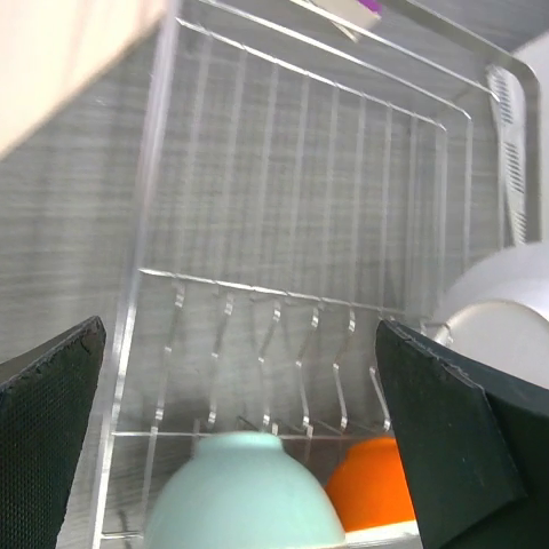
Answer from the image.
The way the rack @ <339, 177> must go, vertically in the frame, to land at the small light-blue cup is down.
The correct sideways move for the gripper to avoid the rack @ <339, 177> is to the left.
Moving the small light-blue cup over to the rack @ <339, 177> requires a horizontal shift in the frame to the right.
In terms of distance from the viewer, the small light-blue cup is, compared with the rack @ <339, 177>, closer.
